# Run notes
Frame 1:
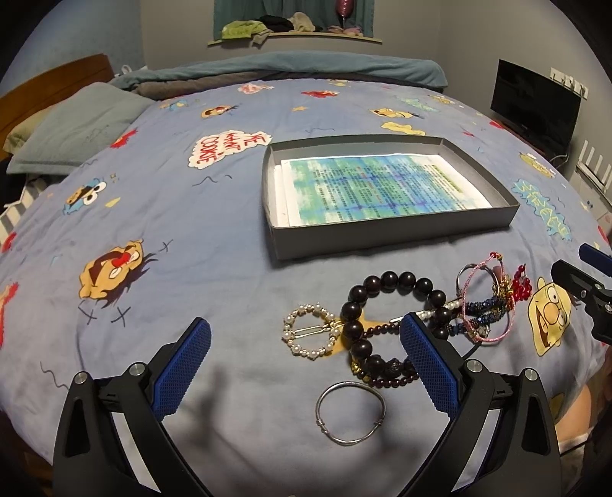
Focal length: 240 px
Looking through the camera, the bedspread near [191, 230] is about 236mm away.
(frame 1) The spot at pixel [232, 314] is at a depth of 167mm.
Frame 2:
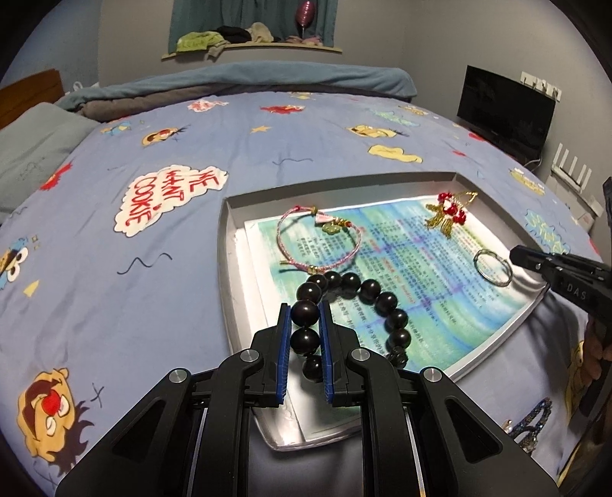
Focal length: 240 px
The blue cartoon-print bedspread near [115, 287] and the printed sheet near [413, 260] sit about 260mm from each other.
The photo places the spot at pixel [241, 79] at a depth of 771mm.
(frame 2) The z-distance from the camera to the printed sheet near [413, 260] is 190mm.
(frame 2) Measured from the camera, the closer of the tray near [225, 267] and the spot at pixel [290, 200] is the tray near [225, 267].
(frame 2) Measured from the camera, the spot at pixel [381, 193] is 242mm away.
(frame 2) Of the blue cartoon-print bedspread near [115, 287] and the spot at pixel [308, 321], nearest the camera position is the spot at pixel [308, 321].
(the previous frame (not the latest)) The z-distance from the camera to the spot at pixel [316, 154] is 320mm.
